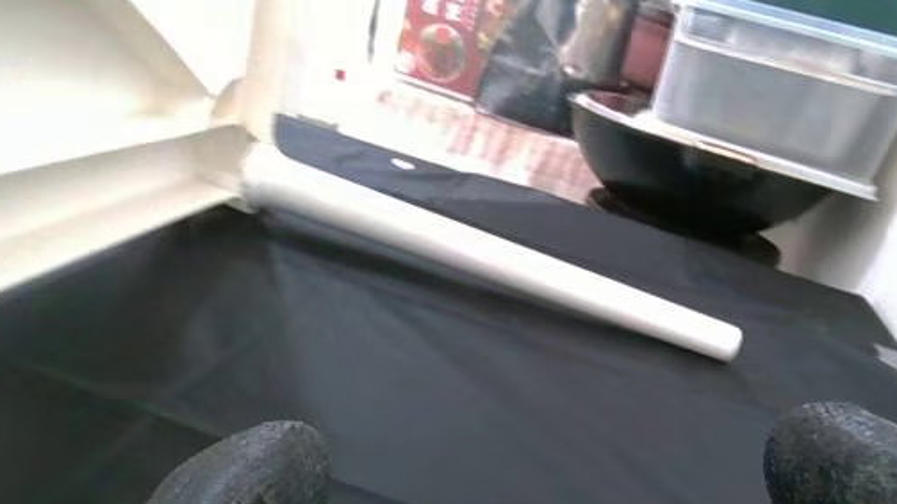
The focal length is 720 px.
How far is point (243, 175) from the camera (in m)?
0.506
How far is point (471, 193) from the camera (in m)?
0.782
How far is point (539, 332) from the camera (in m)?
0.505
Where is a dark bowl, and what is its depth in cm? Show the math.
Position in the image: (708, 193)
Endpoints: (573, 122), (776, 222)
Size in the image = √((776 − 573)² + (222 − 122)²) = 226 px
True size ≈ 28.2 cm
Depth = focal length × true size / size in the image = 720 × 28.2 / 226 = 89.8 cm
